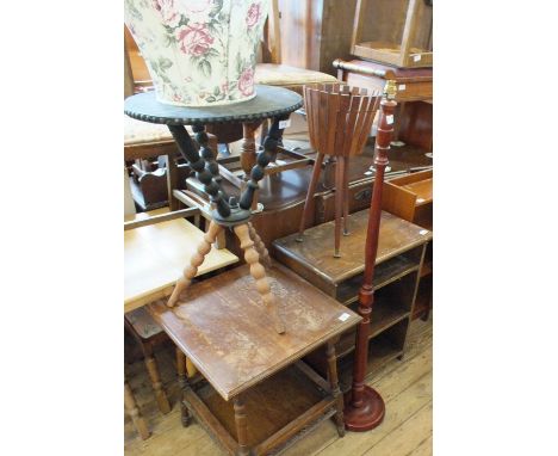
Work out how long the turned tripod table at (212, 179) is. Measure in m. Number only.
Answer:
0.72
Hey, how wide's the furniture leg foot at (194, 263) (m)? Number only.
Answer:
0.04
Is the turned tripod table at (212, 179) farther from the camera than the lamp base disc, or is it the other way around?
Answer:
lamp base disc
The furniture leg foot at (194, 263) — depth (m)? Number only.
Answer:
2.09
